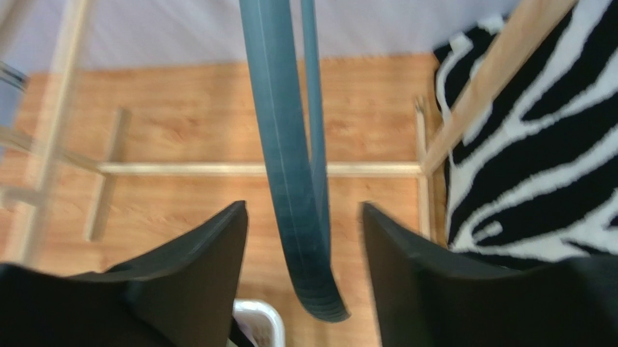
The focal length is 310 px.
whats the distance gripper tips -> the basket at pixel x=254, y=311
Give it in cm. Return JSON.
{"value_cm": 31.9}
